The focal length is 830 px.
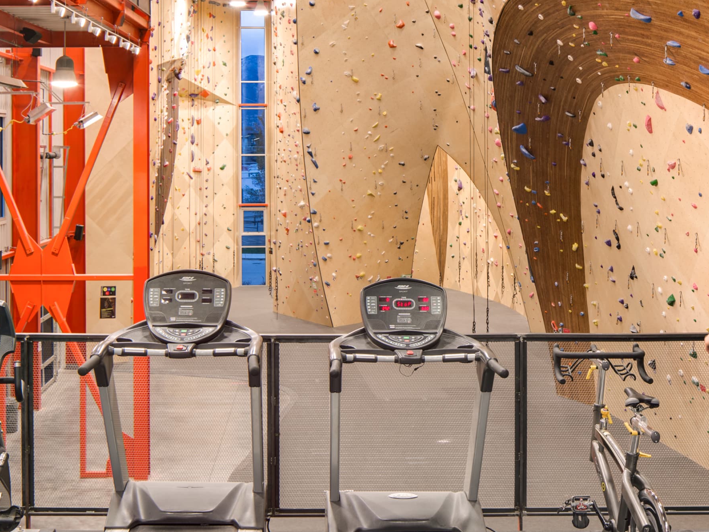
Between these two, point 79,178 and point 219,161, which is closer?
point 79,178

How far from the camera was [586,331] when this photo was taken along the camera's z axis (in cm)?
798

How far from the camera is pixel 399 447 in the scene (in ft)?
17.0

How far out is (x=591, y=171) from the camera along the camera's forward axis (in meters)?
6.61

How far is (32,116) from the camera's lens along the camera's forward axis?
1053cm

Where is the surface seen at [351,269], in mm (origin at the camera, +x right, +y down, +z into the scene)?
(-54, 49, 13171)

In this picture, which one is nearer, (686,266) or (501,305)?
(686,266)

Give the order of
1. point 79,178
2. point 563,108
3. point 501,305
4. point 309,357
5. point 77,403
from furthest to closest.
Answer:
point 501,305 > point 79,178 > point 77,403 > point 563,108 > point 309,357

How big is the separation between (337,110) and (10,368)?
25.2ft

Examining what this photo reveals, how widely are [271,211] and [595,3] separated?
1076cm

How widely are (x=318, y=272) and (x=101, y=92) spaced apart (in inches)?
231

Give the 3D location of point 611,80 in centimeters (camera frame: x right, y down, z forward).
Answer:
(185, -134, 596)

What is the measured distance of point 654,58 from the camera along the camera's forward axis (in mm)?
5354

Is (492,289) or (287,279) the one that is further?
(492,289)

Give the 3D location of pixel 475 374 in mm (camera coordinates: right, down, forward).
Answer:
(1119, 1004, 7786)

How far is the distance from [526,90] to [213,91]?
46.2 ft

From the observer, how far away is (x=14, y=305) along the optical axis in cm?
1423

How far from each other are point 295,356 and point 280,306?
5.69 meters

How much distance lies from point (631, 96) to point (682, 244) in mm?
1084

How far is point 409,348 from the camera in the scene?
4.14 meters

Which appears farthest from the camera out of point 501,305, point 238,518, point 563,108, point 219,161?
point 219,161

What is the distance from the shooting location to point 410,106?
11.5m

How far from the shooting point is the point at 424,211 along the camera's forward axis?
19.5 m
